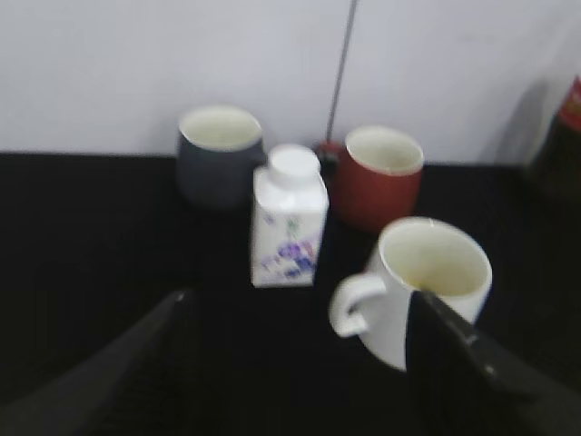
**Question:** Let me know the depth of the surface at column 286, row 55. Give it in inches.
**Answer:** Close to 19.3 inches.

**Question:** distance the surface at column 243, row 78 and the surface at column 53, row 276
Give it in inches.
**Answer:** Roughly 10.9 inches in a straight line.

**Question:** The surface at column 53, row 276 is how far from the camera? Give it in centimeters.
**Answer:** 39.1 centimeters from the camera.

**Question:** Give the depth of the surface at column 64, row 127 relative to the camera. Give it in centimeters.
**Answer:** Maybe 51.6 centimeters.

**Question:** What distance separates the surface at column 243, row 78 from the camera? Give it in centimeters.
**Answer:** Somewhere near 50.2 centimeters.

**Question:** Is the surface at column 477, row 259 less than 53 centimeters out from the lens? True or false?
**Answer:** True.

